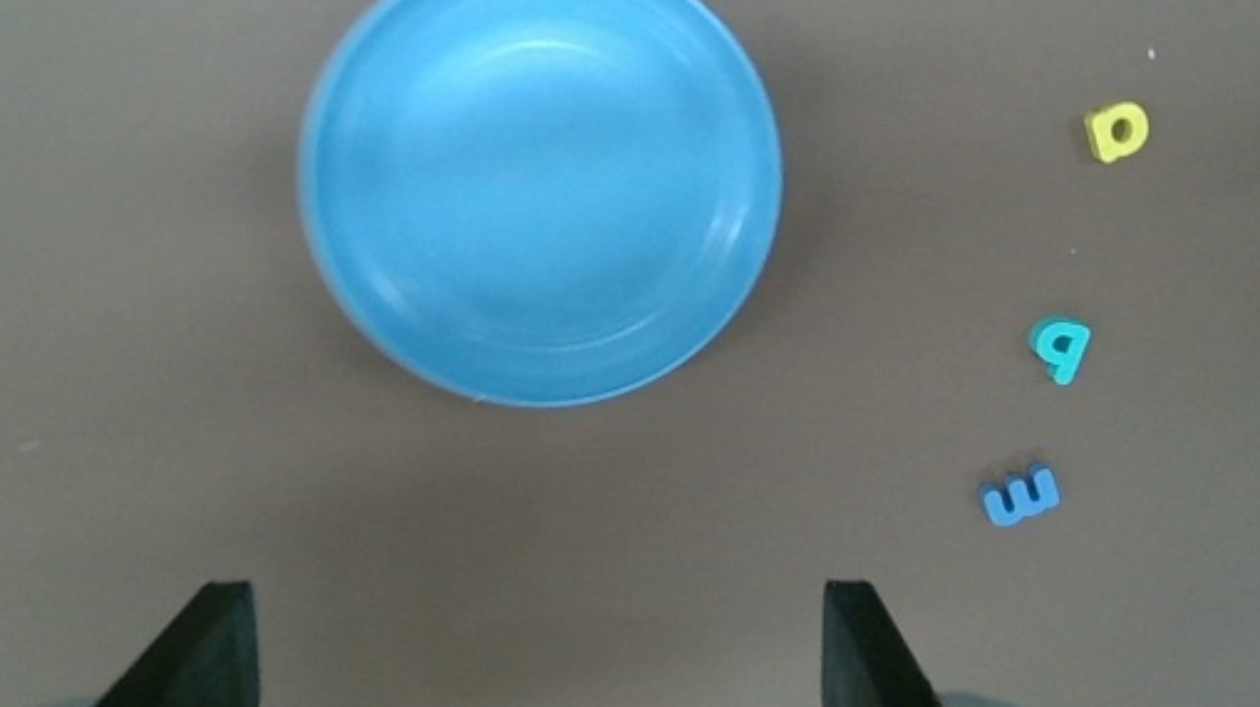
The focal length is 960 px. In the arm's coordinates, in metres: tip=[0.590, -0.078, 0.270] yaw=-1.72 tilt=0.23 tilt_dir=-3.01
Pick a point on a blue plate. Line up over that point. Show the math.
Blue plate: pixel (541, 164)
Where the gripper would land: (539, 198)
Error right in the image ≈ 0.002 m
Error up in the image ≈ 0.014 m
Image right, in the arm's axes = (cos(yaw), sin(yaw)) = (cos(-1.72), sin(-1.72)) = (-0.149, -0.989)
Image up, in the arm's axes = (-sin(yaw), cos(yaw)) = (0.989, -0.149)
Move = error right · image right + error up · image up = 0.002 · (-0.149, -0.989) + 0.014 · (0.989, -0.149) = (0.014, -0.004) m
Goal = tip + move = (0.590, -0.078) + (0.014, -0.004) = (0.604, -0.082) m
Distance to move = √(0.014² + (-0.004)²) = 0.015 m
Lined up before moving (within 0.02 m)? 0.015 < 0.02, so yes
